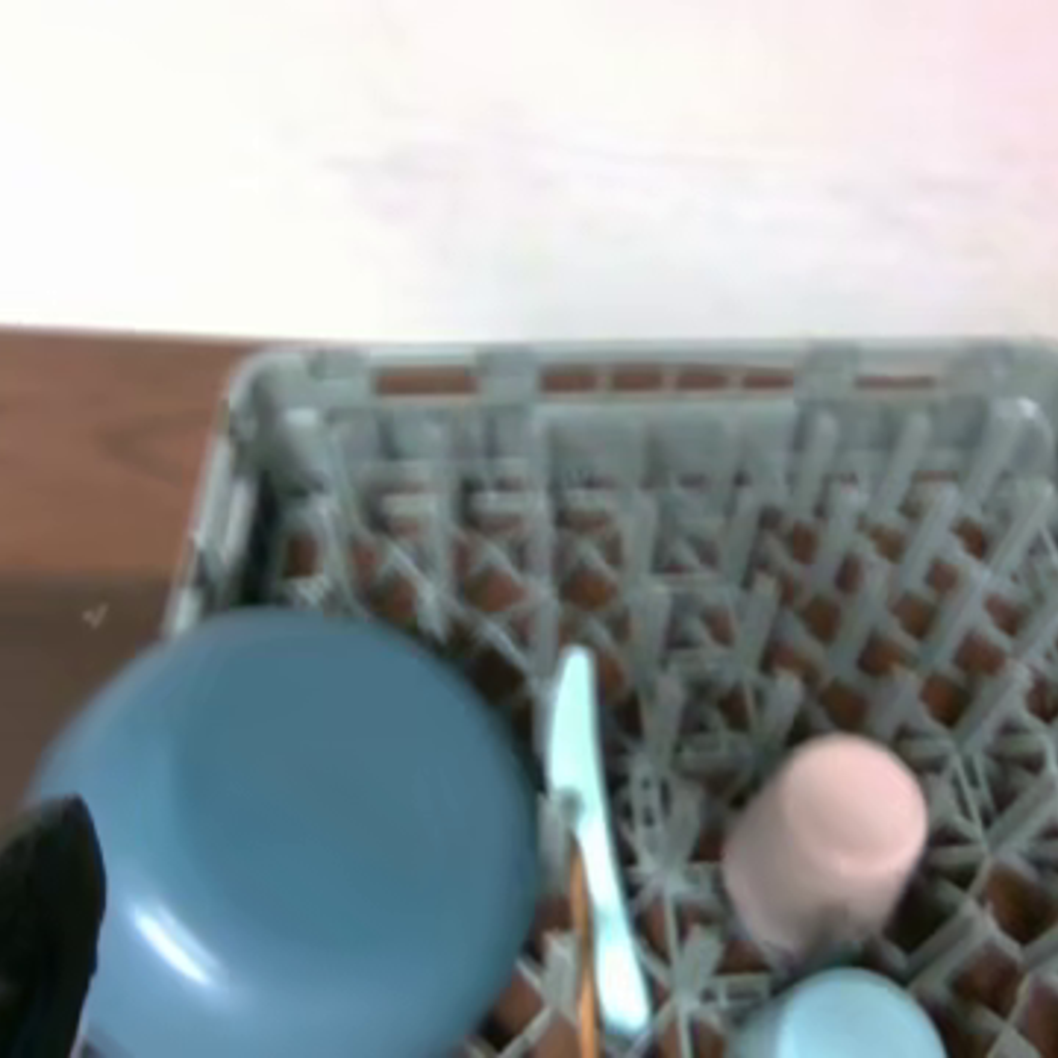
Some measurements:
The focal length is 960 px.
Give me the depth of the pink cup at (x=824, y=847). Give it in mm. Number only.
357

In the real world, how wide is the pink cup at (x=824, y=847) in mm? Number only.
65

